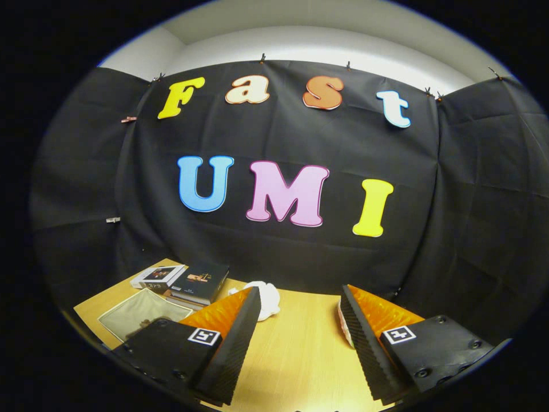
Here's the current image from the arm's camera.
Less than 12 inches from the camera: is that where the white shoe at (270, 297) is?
no
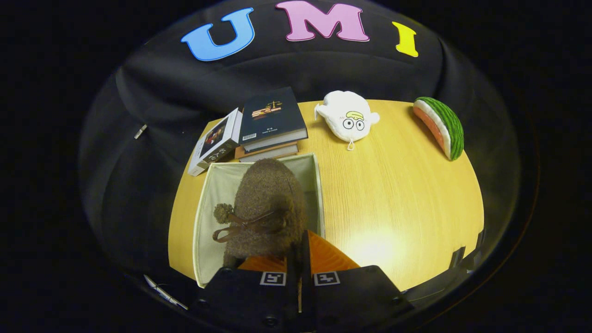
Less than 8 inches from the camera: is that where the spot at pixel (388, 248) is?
no
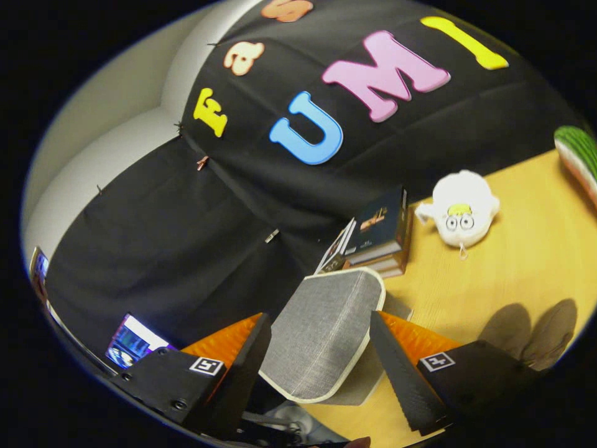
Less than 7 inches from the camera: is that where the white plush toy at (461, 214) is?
no
